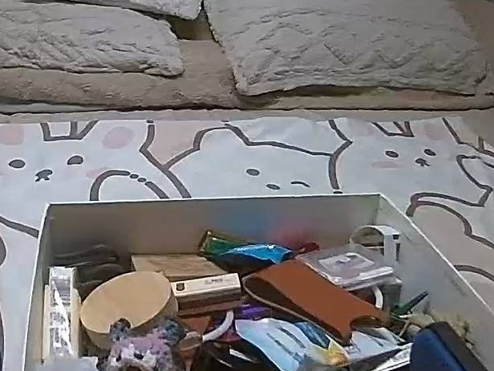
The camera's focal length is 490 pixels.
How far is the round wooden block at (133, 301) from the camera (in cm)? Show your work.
Real size ~ 6.6 cm
Edges: (83, 326), (170, 284)
Size in pixels = sqrt((170 - 83)**2 + (326 - 284)**2) = 97 px
Distance from the camera = focal length * real size / size in pixels = 490 * 6.6 / 97 = 33.3 cm
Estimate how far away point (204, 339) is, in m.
0.316
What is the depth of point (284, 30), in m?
0.966
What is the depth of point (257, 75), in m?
0.934
